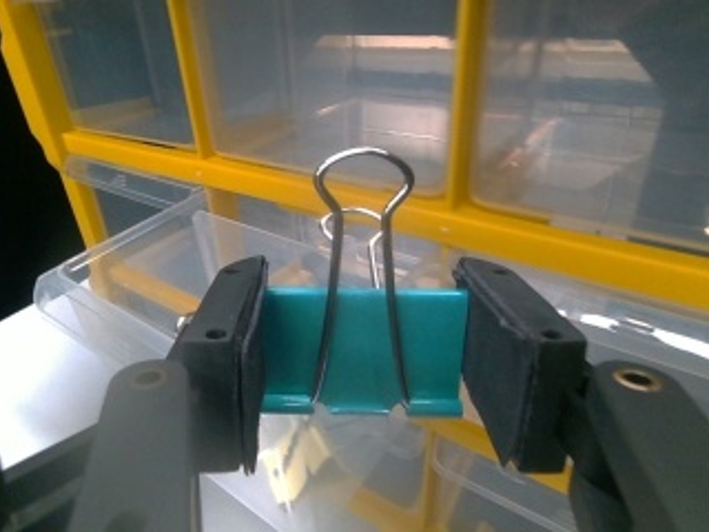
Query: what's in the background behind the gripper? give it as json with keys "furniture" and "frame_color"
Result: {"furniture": "storage unit with clear plastic drawers", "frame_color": "yellow"}
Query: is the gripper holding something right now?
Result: yes, it's holding something
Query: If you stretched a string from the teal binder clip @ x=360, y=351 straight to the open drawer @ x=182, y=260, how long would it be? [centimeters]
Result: Around 15.6 cm.
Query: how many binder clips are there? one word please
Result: one
